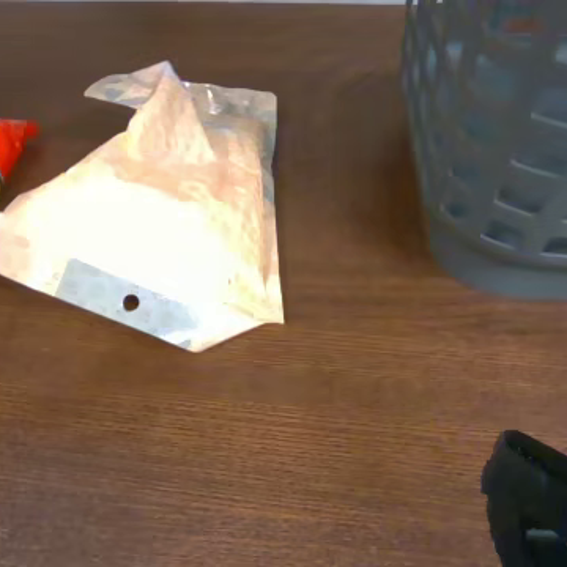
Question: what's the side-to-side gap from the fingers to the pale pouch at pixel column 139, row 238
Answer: left: 43 mm

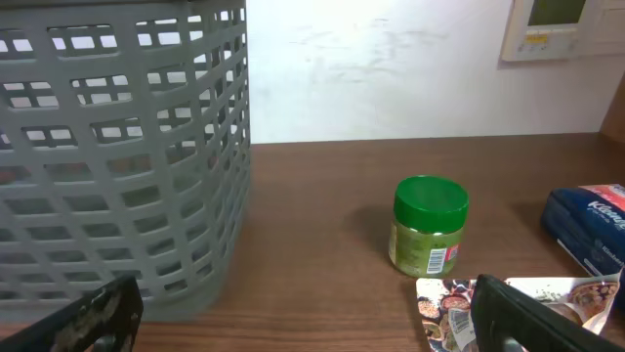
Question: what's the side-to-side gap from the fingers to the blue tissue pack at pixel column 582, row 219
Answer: right: 269 mm

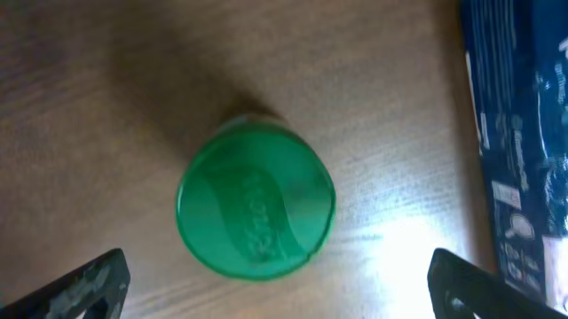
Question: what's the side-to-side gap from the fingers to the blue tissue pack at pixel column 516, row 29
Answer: right: 123 mm

